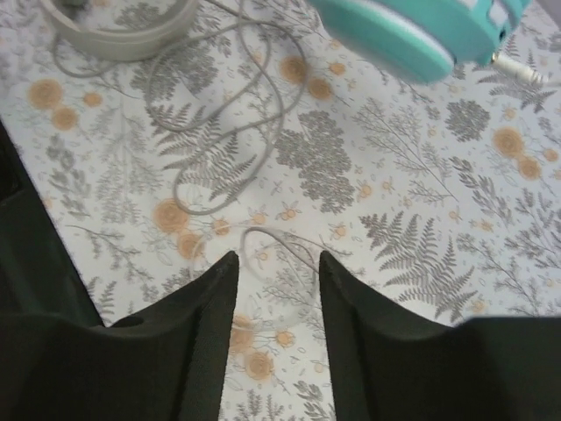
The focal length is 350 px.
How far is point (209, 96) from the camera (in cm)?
42.2
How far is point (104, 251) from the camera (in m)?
0.375
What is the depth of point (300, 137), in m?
0.419
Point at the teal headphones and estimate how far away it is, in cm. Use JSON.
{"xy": [414, 39], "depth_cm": 13.3}
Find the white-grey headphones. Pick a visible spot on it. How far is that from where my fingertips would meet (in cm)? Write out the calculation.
Where the fingertips would meet: at (277, 258), depth: about 14.9 cm
White-grey headphones: at (108, 44), depth: about 38.1 cm
Forward = object depth - fingertip depth = 38.1 - 14.9 = 23.2 cm
Right of the fingertips: about -19.2 cm
Down from the fingertips: about -20.9 cm
Distance = sqrt(forward^2 + right^2 + down^2) = sqrt(23.2^2 + (-19.2)^2 + (-20.9)^2) = 36.7 cm
